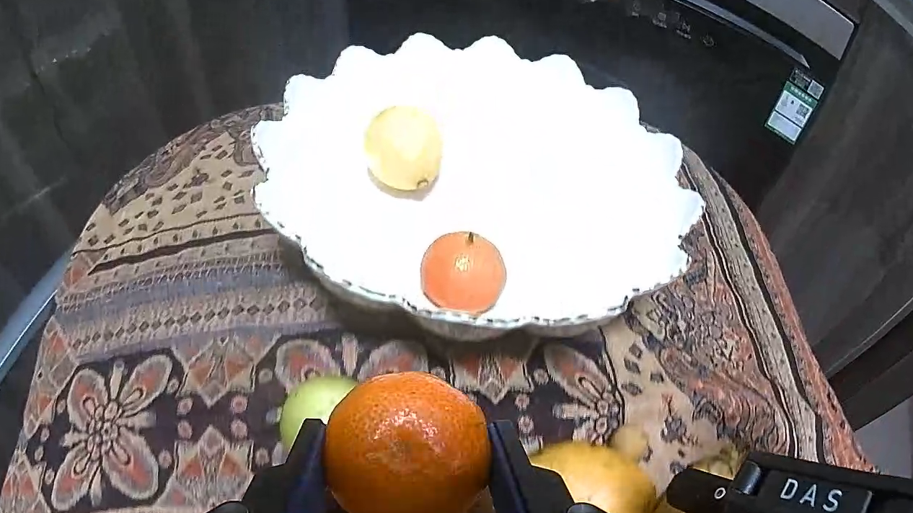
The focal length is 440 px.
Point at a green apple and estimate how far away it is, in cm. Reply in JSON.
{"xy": [313, 400], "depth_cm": 18.7}
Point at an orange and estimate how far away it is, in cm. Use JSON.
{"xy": [405, 442], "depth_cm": 10.1}
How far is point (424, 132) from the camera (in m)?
0.270
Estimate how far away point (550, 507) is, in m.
0.079
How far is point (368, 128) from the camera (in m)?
0.274
